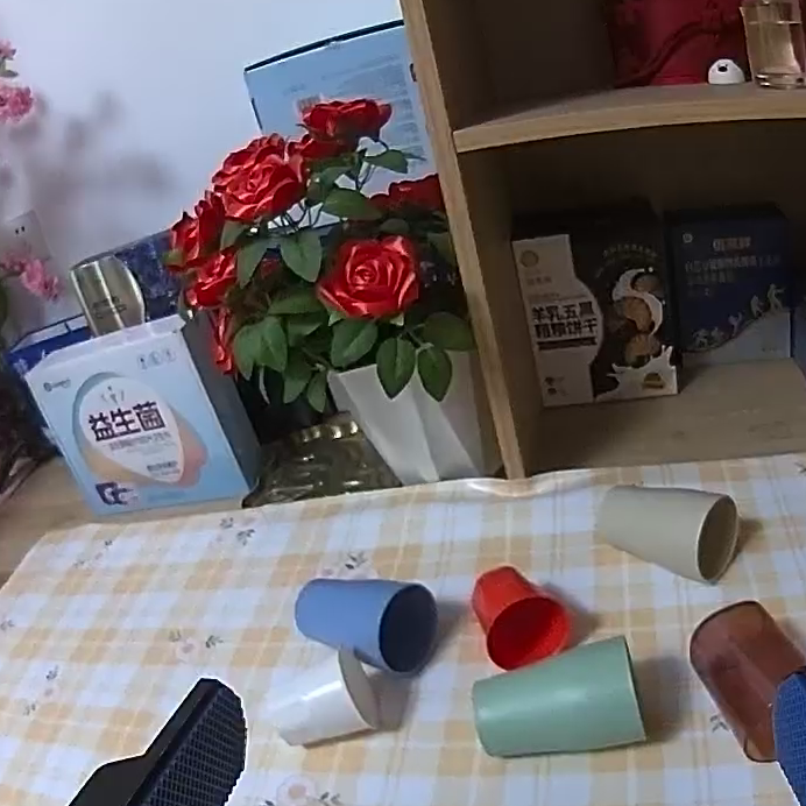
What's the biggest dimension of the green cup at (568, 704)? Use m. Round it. 0.10 m
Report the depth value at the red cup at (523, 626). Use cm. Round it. 53 cm
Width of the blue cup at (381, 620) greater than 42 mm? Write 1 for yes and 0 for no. 1
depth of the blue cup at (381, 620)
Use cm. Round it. 50 cm
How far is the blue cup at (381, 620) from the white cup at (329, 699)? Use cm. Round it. 7 cm
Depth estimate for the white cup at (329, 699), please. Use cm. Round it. 47 cm
